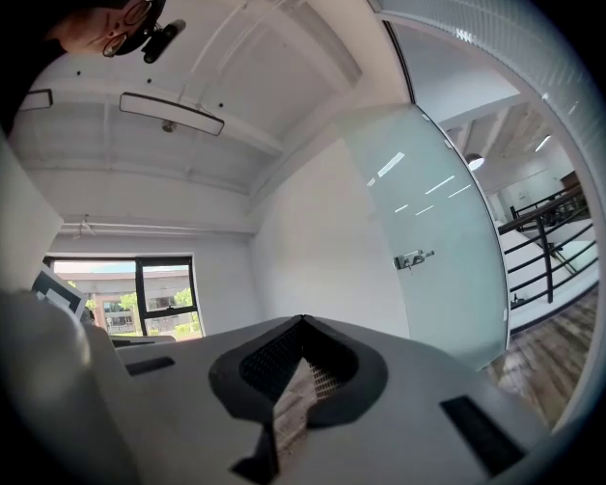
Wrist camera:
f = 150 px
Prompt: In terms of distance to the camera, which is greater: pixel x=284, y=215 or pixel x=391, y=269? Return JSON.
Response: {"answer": "pixel x=284, y=215"}

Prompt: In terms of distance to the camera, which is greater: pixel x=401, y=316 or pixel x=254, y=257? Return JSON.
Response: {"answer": "pixel x=254, y=257"}

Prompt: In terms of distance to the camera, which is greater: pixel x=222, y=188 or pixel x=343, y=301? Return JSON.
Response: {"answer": "pixel x=222, y=188"}

